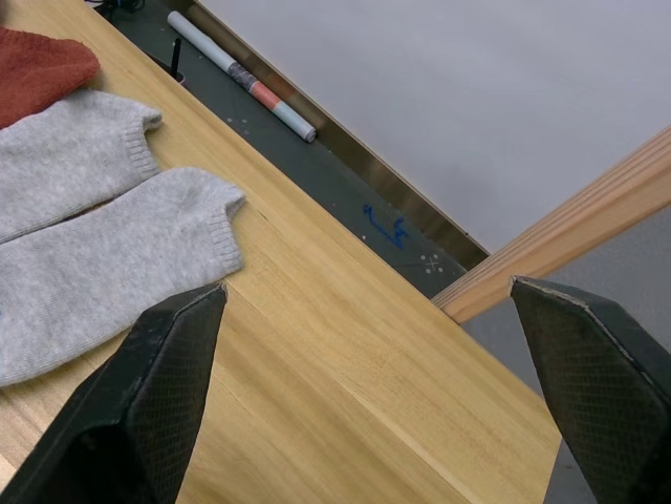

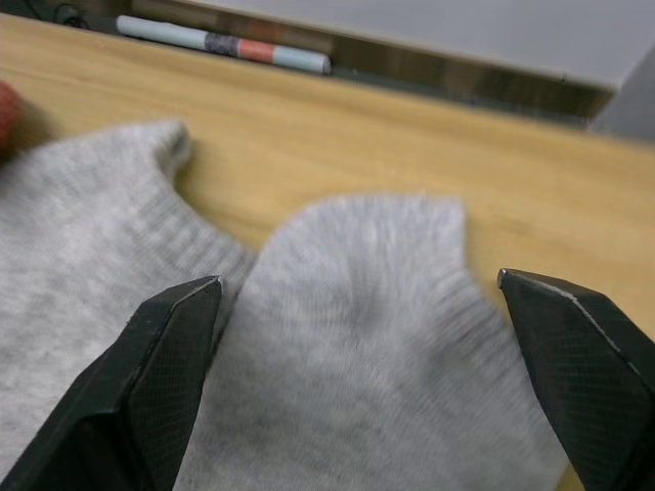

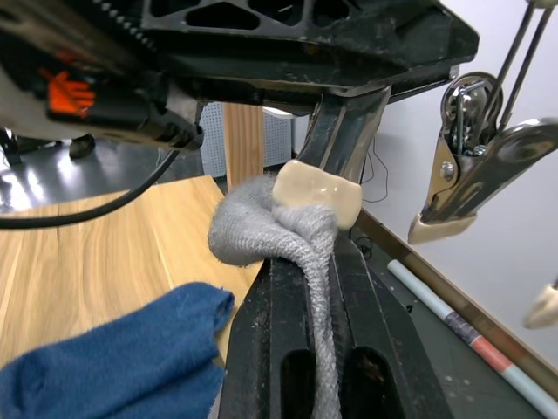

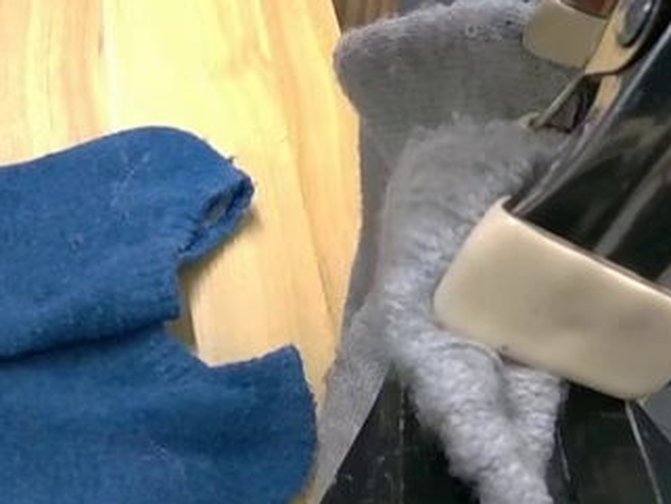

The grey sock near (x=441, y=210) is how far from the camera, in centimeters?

Around 8.0 centimetres.

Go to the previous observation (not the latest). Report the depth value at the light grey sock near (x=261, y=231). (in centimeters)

Around 7.9 centimetres.

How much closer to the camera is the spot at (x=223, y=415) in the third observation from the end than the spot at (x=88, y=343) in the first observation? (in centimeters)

11.6 centimetres.

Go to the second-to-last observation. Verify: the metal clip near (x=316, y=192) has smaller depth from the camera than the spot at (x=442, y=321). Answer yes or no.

Yes.

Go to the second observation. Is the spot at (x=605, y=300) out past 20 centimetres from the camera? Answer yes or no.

No.

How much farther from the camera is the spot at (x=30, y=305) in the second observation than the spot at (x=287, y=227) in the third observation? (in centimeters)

2.4 centimetres.

